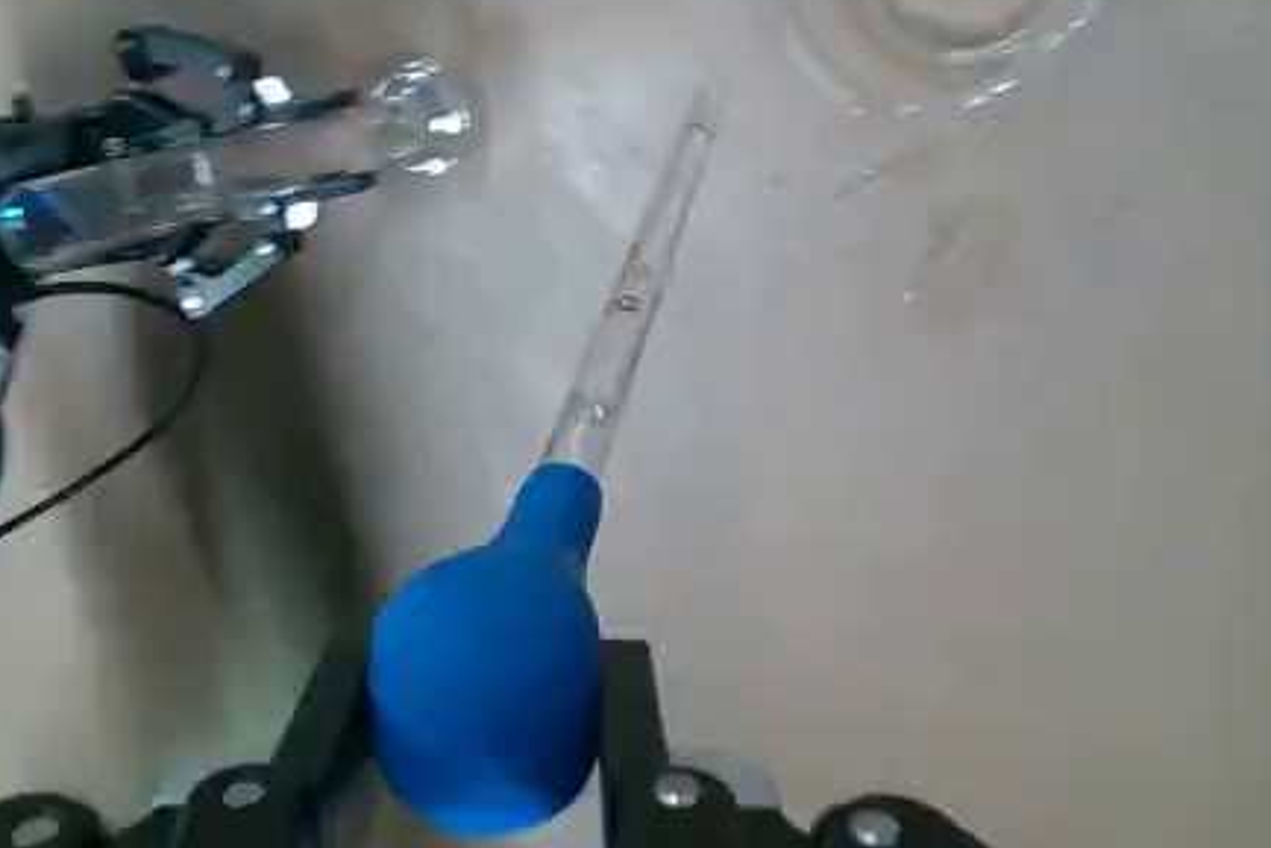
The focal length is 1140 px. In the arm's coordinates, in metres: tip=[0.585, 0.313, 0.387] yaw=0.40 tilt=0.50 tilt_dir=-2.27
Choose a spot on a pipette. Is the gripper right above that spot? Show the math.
Pipette: pixel (497, 673)
Where the gripper would land: (493, 690)
Gap right in the picture ≈ 0.010 m
Gap up in the picture ≈ 0.018 m
Picture right, in the arm's axes = (cos(yaw), sin(yaw)) = (cos(0.40), sin(0.40)) = (0.921, 0.389)
Picture up, in the arm's axes = (-sin(yaw), cos(yaw)) = (-0.389, 0.921)
Move = gap right · picture right + gap up · picture up = 0.010 · (0.921, 0.389) + 0.018 · (-0.389, 0.921) = (0.002, 0.020) m
New position = tip + move = (0.585, 0.313) + (0.002, 0.020) = (0.587, 0.333) m
Distance to move = √(0.002² + 0.020²) = 0.02010 m
Lined up (within 0.02 m)? 0.02010 ≥ 0.02, so no
